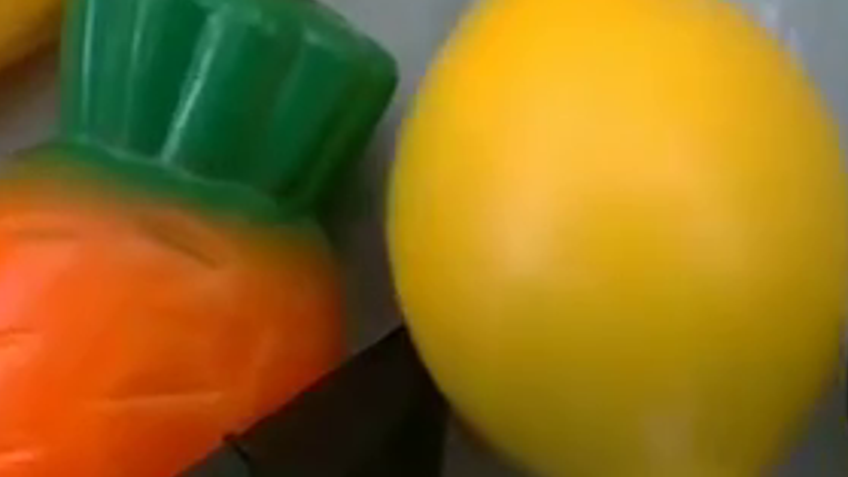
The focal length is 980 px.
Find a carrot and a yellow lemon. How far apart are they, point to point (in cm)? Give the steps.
Carrot: at (126, 308), depth ≈ 8.1 cm
Yellow lemon: at (624, 195), depth ≈ 7.5 cm
Gap in the image plane ≈ 4.2 cm
Depth gap = 8.1 - 7.5 = 0.6 cm
Total distance = sqrt(gap in the image plane^2 + depth gap^2) = sqrt(4.2^2 + 0.6^2) = 4.2 cm
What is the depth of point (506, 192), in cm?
7.7
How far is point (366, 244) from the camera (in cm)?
10.9
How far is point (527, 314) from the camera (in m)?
0.076
